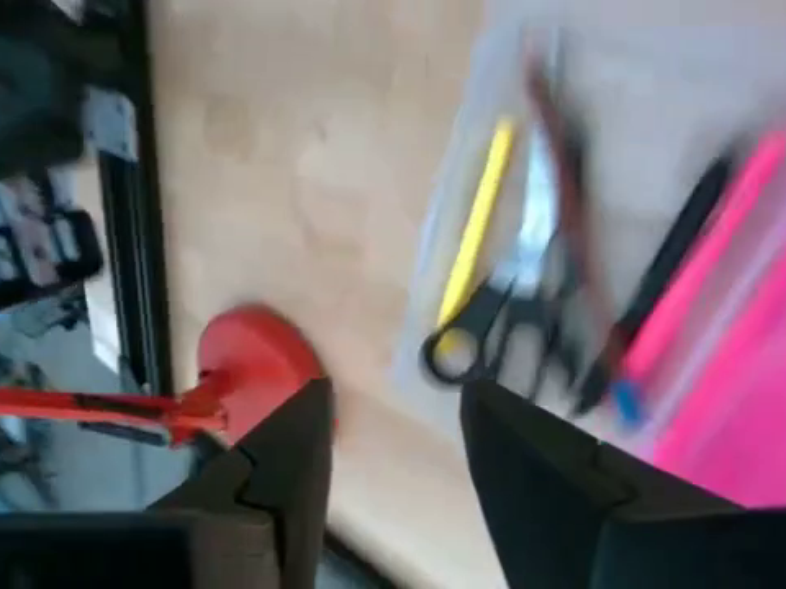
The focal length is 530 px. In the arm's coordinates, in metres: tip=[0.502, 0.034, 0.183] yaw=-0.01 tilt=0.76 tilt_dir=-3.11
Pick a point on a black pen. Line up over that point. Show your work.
Black pen: pixel (670, 246)
Spot straight below the gripper: (649, 232)
Offset right in the picture ≈ 0.010 m
Offset up in the picture ≈ -0.004 m
Picture right, in the arm's axes = (cos(yaw), sin(yaw)) = (cos(-0.01), sin(-0.01)) = (1.000, -0.010)
Picture up, in the arm's axes = (-sin(yaw), cos(yaw)) = (0.010, 1.000)
Move = offset right · picture right + offset up · picture up = 0.010 · (1.000, -0.010) + (-0.004) · (0.010, 1.000) = (0.010, -0.004) m
Goal = tip + move = (0.502, 0.034) + (0.010, -0.004) = (0.512, 0.030) m
Length of the move = √(0.010² + (-0.004)²) = 0.011 m
Lined up before the move (within 0.02 m)? 0.011 < 0.02, so yes
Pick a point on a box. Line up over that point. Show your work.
Box: pixel (732, 98)
Spot straight below the gripper: (649, 232)
Offset right in the picture ≈ 0.019 m
Offset up in the picture ≈ 0.054 m
Picture right, in the arm's axes = (cos(yaw), sin(yaw)) = (cos(-0.01), sin(-0.01)) = (1.000, -0.010)
Picture up, in the arm's axes = (-sin(yaw), cos(yaw)) = (0.010, 1.000)
Move = offset right · picture right + offset up · picture up = 0.019 · (1.000, -0.010) + 0.054 · (0.010, 1.000) = (0.020, 0.054) m
Goal = tip + move = (0.502, 0.034) + (0.020, 0.054) = (0.522, 0.088) m
Length of the move = √(0.020² + 0.054²) = 0.058 m
Lined up before the move (within 0.02 m)? 0.058 ≥ 0.02, so no
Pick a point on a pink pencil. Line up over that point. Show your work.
Pink pencil: pixel (714, 252)
Spot straight below the gripper: (649, 232)
Offset right in the picture ≈ 0.026 m
Offset up in the picture ≈ -0.004 m
Picture right, in the arm's axes = (cos(yaw), sin(yaw)) = (cos(-0.01), sin(-0.01)) = (1.000, -0.010)
Picture up, in the arm's axes = (-sin(yaw), cos(yaw)) = (0.010, 1.000)
Move = offset right · picture right + offset up · picture up = 0.026 · (1.000, -0.010) + (-0.004) · (0.010, 1.000) = (0.026, -0.004) m
Goal = tip + move = (0.502, 0.034) + (0.026, -0.004) = (0.528, 0.030) m
Length of the move = √(0.026² + (-0.004)²) = 0.026 m
Lined up before the move (within 0.02 m)? 0.026 ≥ 0.02, so no
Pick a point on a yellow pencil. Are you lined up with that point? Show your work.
Yellow pencil: pixel (478, 215)
Spot straight below the gripper: (649, 232)
Offset right in the picture ≈ -0.079 m
Offset up in the picture ≈ -0.004 m
Picture right, in the arm's axes = (cos(yaw), sin(yaw)) = (cos(-0.01), sin(-0.01)) = (1.000, -0.010)
Picture up, in the arm's axes = (-sin(yaw), cos(yaw)) = (0.010, 1.000)
Move = offset right · picture right + offset up · picture up = -0.079 · (1.000, -0.010) + (-0.004) · (0.010, 1.000) = (-0.079, -0.003) m
Goal = tip + move = (0.502, 0.034) + (-0.079, -0.003) = (0.423, 0.031) m
Length of the move = √((-0.079)² + (-0.003)²) = 0.079 m
Lined up (within 0.02 m)? 0.079 ≥ 0.02, so no
